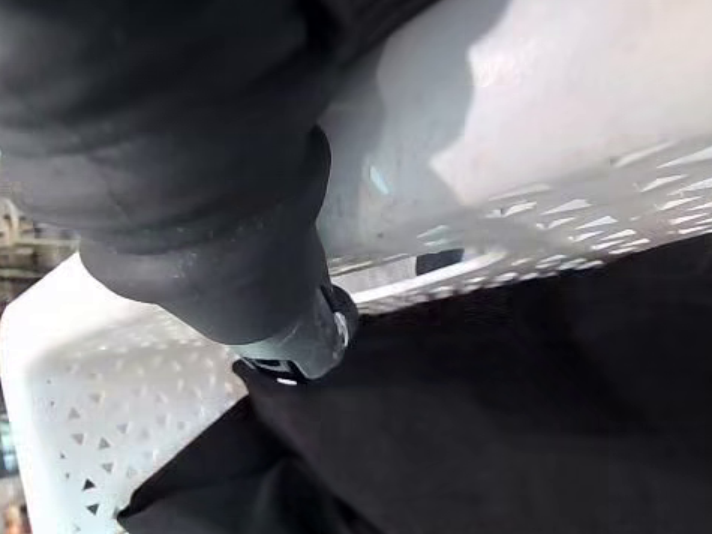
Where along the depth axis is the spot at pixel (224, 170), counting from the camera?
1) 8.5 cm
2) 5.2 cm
2
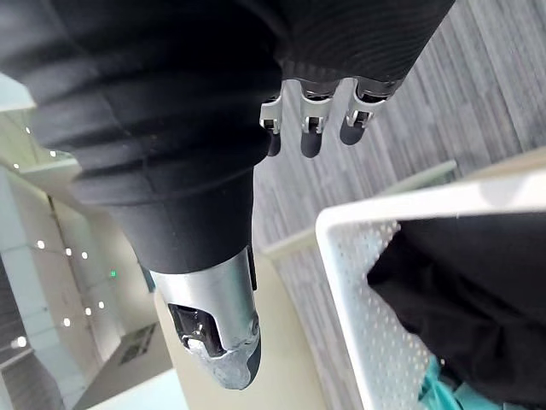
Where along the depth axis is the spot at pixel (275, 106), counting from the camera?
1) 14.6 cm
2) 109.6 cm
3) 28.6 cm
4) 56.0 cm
1
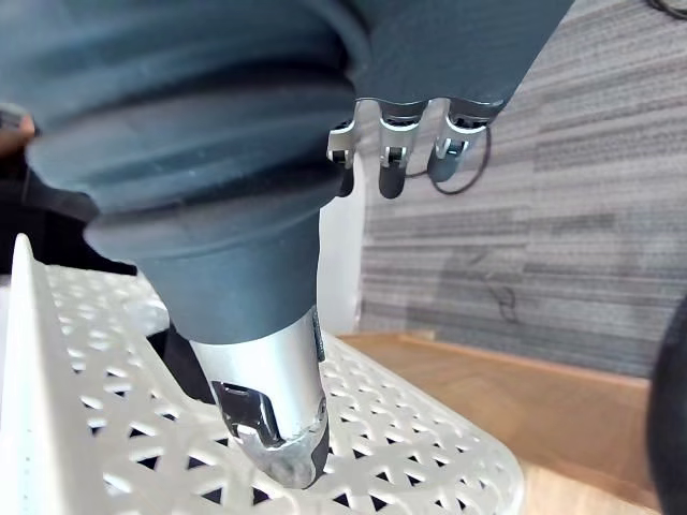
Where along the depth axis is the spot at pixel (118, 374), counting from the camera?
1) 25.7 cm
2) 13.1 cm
2
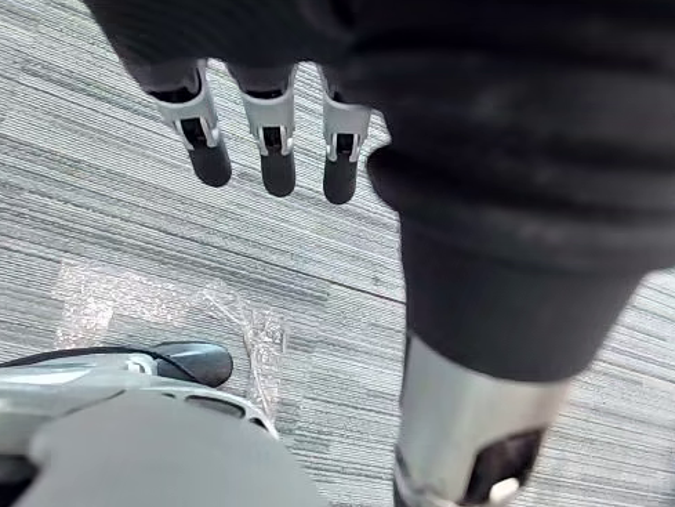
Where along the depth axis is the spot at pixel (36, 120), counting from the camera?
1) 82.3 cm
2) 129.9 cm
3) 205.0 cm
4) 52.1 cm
4
